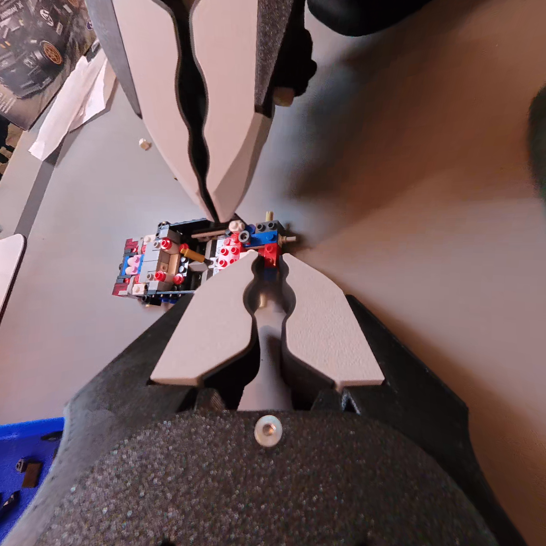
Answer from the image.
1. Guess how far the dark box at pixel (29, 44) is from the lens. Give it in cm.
38.3 centimeters.
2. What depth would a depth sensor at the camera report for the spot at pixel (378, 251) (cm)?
The camera is 13.2 centimeters from the spot at pixel (378, 251).
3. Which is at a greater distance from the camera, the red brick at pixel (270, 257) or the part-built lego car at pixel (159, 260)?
The farther one is the part-built lego car.
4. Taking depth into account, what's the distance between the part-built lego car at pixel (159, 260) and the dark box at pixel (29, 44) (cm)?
~53.7 centimeters
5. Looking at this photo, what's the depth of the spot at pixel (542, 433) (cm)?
Its depth is about 8.9 centimeters.
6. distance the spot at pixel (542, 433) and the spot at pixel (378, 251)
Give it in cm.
Roughly 9.6 centimeters.
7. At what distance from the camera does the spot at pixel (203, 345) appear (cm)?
It's 7.2 centimeters away.
